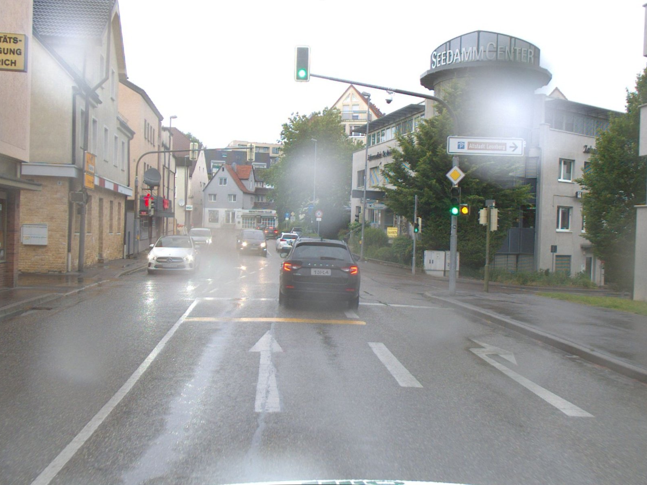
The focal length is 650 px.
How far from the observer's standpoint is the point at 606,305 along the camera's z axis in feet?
52.3

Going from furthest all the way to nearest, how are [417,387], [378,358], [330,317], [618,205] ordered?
[618,205] > [330,317] > [378,358] > [417,387]

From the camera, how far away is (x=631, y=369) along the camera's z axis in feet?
26.6

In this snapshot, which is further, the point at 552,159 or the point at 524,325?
the point at 552,159

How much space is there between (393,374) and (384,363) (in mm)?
573

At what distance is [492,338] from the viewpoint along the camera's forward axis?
11015 millimetres

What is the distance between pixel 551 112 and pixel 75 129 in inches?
1355

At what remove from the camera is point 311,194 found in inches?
2772

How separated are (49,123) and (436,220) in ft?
76.0

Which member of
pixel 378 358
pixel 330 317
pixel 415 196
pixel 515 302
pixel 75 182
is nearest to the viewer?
pixel 378 358

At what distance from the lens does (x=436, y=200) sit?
3801cm

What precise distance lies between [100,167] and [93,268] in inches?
182

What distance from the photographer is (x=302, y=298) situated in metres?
13.5

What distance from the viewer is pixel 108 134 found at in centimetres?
2896

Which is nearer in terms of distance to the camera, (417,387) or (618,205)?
(417,387)

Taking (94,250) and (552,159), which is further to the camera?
(552,159)

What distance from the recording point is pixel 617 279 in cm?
2592

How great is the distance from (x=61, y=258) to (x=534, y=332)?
1705 centimetres

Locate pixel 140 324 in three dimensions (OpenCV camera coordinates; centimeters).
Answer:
(-314, 134, 1118)

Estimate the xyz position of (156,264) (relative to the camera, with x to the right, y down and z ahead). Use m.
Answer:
(-6.36, 0.80, 24.84)

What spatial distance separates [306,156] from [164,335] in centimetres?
6084

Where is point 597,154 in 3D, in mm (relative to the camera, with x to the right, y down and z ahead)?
(11063, -3392, 26448)

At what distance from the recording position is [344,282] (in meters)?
13.4
